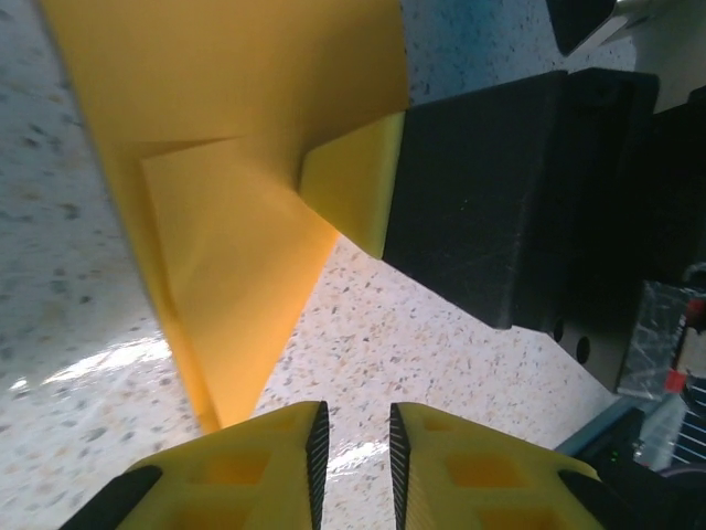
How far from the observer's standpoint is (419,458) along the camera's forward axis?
6.6cm

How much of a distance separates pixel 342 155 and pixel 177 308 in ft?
0.20

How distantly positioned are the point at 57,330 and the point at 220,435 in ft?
0.19

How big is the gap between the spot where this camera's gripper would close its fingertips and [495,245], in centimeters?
5.0

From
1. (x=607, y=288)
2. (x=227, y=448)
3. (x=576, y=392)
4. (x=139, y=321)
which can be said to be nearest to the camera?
(x=227, y=448)

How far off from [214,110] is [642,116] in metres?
0.10

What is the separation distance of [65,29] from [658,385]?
139 millimetres

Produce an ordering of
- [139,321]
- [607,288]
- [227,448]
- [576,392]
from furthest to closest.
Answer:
1. [576,392]
2. [139,321]
3. [607,288]
4. [227,448]

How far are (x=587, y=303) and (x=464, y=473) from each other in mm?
53

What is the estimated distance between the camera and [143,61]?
0.325 ft

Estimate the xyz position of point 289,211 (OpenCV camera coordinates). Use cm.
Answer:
(-2.0, -1.6, 13.3)

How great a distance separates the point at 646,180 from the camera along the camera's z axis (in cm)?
9.2

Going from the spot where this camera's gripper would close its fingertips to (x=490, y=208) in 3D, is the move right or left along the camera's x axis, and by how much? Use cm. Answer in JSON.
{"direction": "right", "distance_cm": 3.0}

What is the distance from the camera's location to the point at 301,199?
0.13 metres

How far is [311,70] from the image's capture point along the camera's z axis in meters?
0.13

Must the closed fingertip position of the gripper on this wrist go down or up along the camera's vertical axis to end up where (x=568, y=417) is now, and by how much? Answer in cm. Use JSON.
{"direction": "down", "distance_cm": 8.3}

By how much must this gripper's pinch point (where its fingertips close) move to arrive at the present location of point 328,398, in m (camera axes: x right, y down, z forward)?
(-0.011, 0.016, 0.070)

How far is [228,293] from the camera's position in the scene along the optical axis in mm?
127

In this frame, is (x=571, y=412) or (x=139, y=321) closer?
(x=139, y=321)

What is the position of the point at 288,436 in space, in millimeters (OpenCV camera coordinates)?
(-11, 29, 72)

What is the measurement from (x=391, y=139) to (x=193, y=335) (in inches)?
3.04

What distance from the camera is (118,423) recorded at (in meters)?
0.12

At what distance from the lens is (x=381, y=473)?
195mm

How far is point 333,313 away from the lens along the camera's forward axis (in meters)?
0.15

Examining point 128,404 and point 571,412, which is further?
point 571,412

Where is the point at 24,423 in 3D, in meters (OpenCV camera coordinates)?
(-0.079, 0.038, 0.102)
